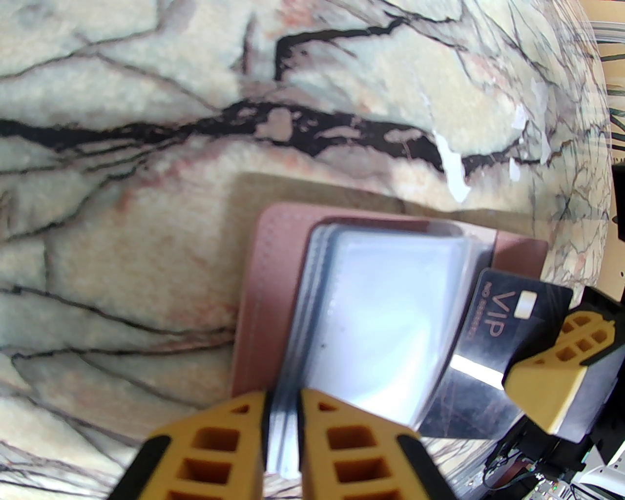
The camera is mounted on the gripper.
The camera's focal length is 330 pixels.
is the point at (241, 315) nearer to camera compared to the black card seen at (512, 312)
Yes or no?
Yes
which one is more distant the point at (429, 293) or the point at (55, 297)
The point at (429, 293)
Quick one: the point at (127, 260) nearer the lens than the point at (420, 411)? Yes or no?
Yes
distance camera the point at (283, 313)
Roughly 83 mm
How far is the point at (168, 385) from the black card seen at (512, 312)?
Roughly 126 mm
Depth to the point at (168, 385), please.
Roughly 81 mm
